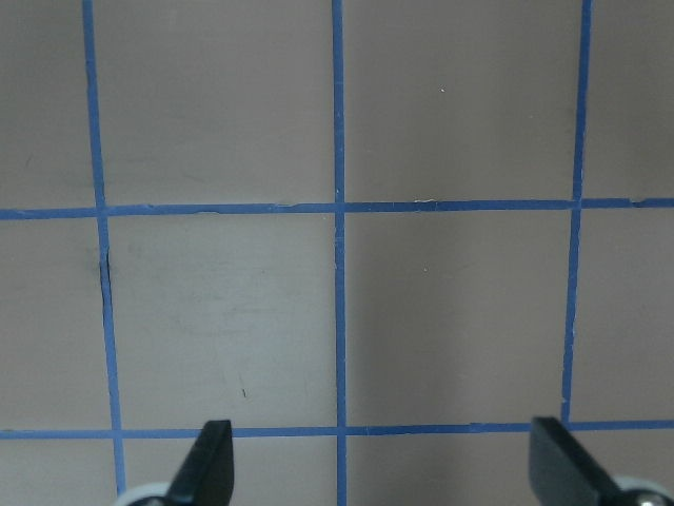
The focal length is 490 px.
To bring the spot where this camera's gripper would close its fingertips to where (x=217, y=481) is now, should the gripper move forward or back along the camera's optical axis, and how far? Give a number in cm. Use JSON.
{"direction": "back", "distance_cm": 3.2}

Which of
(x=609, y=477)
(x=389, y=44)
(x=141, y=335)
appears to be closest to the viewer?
(x=609, y=477)

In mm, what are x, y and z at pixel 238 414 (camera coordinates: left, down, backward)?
(110, 173, -520)

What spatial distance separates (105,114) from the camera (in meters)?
0.480

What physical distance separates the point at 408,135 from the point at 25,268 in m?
0.413

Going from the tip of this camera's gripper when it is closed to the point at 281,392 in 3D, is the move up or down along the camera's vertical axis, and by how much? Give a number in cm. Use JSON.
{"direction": "down", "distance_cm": 9.0}

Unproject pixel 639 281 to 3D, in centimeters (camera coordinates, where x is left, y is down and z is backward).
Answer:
(-31.0, 3.1, -50.5)

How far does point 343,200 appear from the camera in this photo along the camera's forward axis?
0.493 metres

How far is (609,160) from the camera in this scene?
489 millimetres

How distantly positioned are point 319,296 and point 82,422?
28.8cm

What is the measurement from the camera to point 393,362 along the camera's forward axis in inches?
20.21

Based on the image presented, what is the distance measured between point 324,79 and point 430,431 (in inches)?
15.01

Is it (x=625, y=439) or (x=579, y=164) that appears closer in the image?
(x=579, y=164)

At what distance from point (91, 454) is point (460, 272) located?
1.446ft

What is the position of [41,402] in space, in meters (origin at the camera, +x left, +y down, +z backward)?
(0.319, 0.160, -0.516)

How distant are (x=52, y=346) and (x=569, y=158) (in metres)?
0.566

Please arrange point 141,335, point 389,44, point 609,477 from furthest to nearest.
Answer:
point 141,335 → point 389,44 → point 609,477

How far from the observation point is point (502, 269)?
502 mm

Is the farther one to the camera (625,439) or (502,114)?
(625,439)

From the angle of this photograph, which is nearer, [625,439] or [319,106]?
[319,106]

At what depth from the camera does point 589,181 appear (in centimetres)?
49.2

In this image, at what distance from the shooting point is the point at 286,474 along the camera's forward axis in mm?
528

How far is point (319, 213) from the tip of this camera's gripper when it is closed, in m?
0.349

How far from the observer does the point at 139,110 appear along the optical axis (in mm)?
480

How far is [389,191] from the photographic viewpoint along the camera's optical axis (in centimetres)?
49.2

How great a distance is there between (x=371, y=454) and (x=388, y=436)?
0.027 metres

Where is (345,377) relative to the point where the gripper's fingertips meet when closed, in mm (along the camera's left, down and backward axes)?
(7, 74, -355)
